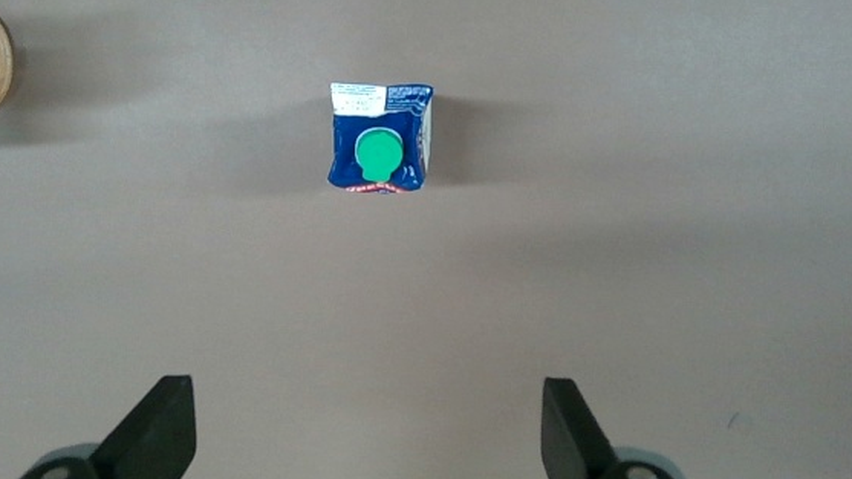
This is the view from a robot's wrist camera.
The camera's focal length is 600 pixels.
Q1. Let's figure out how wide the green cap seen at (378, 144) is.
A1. 3.2 centimeters

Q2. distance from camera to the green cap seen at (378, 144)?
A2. 40.2 centimeters

